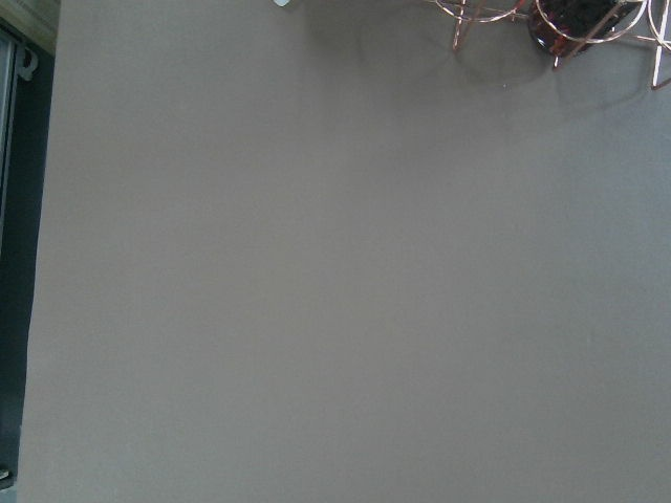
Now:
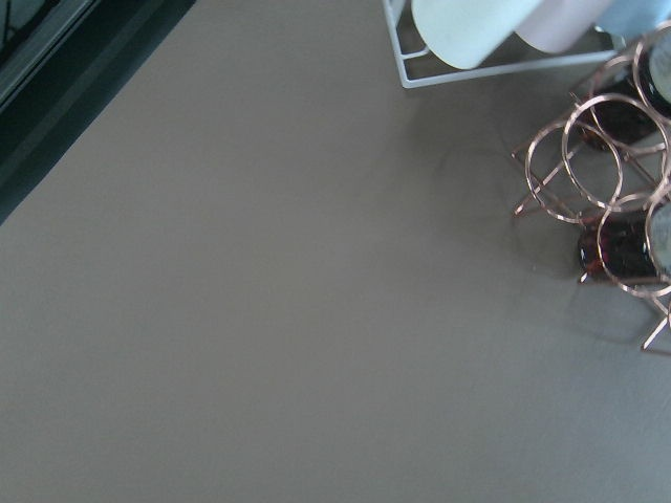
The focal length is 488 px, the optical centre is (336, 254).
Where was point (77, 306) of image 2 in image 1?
[116, 347]
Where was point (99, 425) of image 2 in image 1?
[184, 446]
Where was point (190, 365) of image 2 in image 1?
[241, 358]
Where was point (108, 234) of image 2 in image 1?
[115, 269]
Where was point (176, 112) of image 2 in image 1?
[126, 129]
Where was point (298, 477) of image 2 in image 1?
[386, 420]
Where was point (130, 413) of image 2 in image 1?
[207, 423]
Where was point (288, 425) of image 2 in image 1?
[357, 377]
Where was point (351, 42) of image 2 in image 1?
out of view
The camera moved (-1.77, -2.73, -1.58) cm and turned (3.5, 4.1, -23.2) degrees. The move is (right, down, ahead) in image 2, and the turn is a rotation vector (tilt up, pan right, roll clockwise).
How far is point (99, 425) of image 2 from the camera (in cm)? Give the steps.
Match in image 1: (184, 446)
Lens distortion: small
With the camera's turn undone = (184, 446) rotated by (-3.5, -4.1, 23.2) degrees = (68, 399)
Disparity in x = 68 - 99 = -31 px
Pixels from centre = 68 - 336 = -268 px
Depth = (focal length * move right - pixels from centre * move ahead) / disparity = (488 * (-1.77) - (-268) * (-1.58)) / (-31) = (-863.76 - 423.44) / (-31) = -1287.2 / (-31) = 41.5 cm
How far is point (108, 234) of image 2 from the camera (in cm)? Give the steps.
Match in image 1: (115, 269)
Lens distortion: small
With the camera's turn undone = (115, 269) rotated by (-3.5, -4.1, 23.2) degrees = (79, 201)
Disparity in y = 201 - 234 = -33 px
Pixels from centre = 201 - 254 = -53 px
Depth = (focal length * move down - pixels from centre * move ahead) / disparity = (488 * (-2.73) - (-53) * (-1.58)) / (-33) = (-1332.24 - 83.74) / (-33) = -1415.98 / (-33) = 42.9 cm
